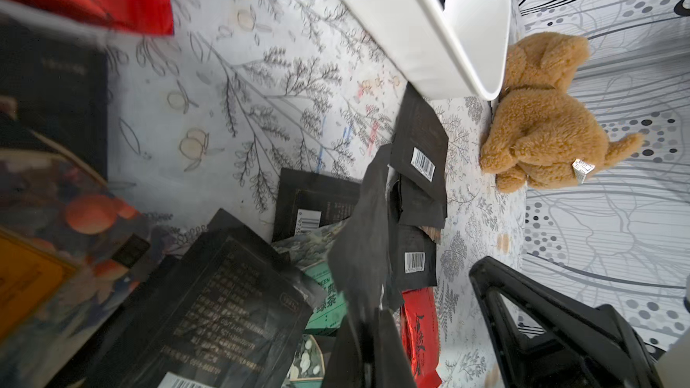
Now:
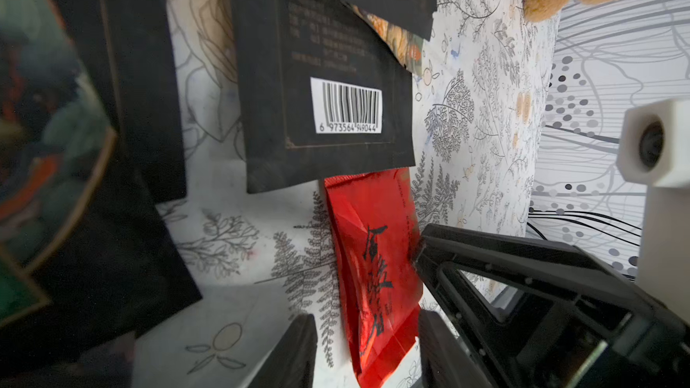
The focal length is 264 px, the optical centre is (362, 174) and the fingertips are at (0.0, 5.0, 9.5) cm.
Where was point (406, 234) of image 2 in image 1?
[432, 321]
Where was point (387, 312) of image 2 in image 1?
[421, 364]
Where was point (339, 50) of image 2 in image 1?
[412, 240]
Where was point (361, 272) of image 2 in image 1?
[413, 337]
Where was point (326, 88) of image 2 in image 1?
[408, 255]
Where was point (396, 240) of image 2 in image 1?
[427, 324]
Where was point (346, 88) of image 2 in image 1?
[413, 254]
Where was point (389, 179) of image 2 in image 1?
[424, 292]
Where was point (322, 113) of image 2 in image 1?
[407, 265]
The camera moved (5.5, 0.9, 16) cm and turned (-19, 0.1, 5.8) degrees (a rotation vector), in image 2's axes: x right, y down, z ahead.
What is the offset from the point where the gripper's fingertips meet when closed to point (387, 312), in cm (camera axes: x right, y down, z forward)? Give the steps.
Same point in image 1: (421, 364)
Lens distortion: small, but non-square pixels can throw off triangulation
Depth ≈ 12.6 cm
Right of the camera ≈ 1.2 cm
Down from the camera ≈ 6.2 cm
From the fingertips = (right, down, depth) - fingertips = (1.2, 6.2, 12.6) - (0.0, 5.0, 9.5) = (1.2, 1.2, 3.1) cm
If I closed now, would that point be between the fingertips? no
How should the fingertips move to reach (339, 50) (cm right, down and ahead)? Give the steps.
Same point in image 1: (412, 240)
Lens distortion: small, but non-square pixels can throw off triangulation
Depth ≈ 8.6 cm
Right of the camera ≈ -0.7 cm
Down from the camera ≈ -3.8 cm
From the fingertips = (right, down, depth) - fingertips = (-0.7, -3.8, 8.6) - (0.0, 5.0, 9.5) = (-0.7, -8.8, -0.9) cm
If I closed now, would that point be between the fingertips? no
